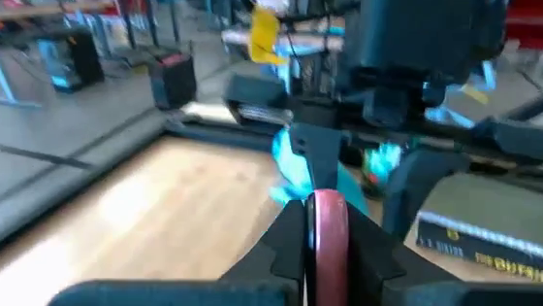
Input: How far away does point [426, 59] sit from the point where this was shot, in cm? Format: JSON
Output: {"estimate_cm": 13.5}
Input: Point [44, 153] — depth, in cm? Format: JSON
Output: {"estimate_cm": 224.2}
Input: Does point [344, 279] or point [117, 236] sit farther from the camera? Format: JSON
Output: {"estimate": "point [117, 236]"}
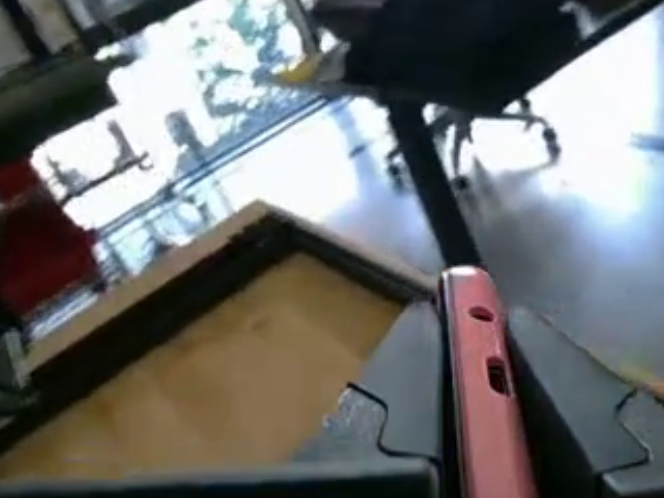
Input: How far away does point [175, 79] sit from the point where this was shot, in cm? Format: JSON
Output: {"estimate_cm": 356.2}
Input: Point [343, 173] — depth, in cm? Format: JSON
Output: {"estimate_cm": 338.6}
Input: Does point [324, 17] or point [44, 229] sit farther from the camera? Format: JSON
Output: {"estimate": "point [44, 229]"}
